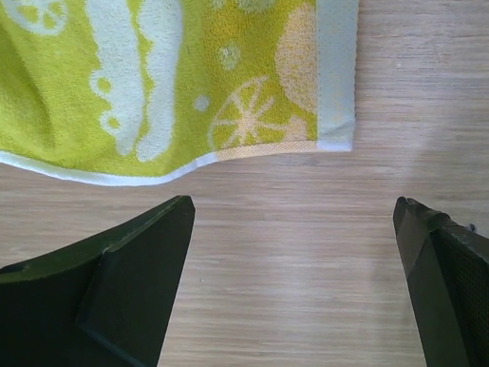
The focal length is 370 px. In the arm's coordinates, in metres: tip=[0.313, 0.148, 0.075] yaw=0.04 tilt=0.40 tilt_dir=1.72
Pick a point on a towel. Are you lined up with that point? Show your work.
Towel: pixel (159, 54)
Going straight down, the gripper lands at: (299, 139)
Gap right in the image: about -0.070 m
Gap up in the image: about 0.045 m
Image right, in the arm's axes = (cos(yaw), sin(yaw)) = (cos(0.04), sin(0.04)) = (0.999, 0.040)
Image up, in the arm's axes = (-sin(yaw), cos(yaw)) = (-0.040, 0.999)
Move = gap right * image right + gap up * image up = -0.070 * (0.999, 0.040) + 0.045 * (-0.040, 0.999) = (-0.072, 0.042) m
Target = tip + move = (0.313, 0.148) + (-0.072, 0.042) = (0.241, 0.190) m
Length of the move = sqrt((-0.072)^2 + 0.042^2) = 0.083 m
Lined up (within 0.02 m)? 0.083 >= 0.02, so no
